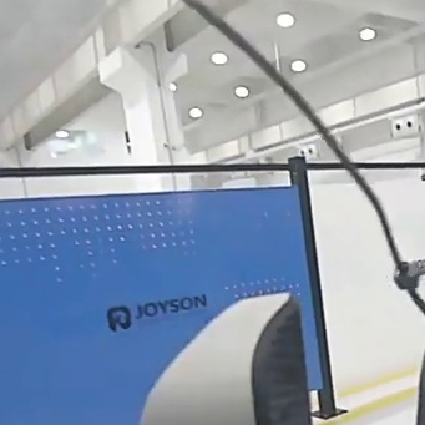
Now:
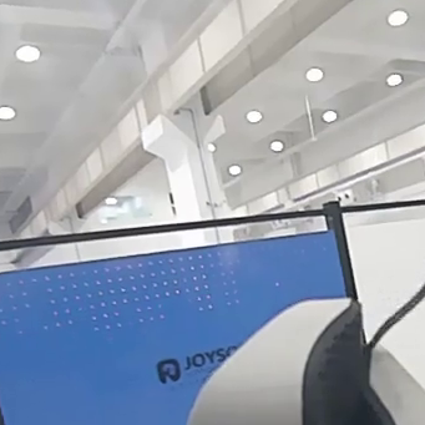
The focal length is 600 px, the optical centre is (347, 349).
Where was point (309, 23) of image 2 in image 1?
out of view
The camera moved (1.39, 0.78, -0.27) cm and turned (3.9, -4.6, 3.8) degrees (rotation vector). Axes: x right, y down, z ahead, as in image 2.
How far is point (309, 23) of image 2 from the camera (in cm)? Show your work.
Same point in image 1: out of view, so can't triangulate
Depth by eye ~ 526.7 cm
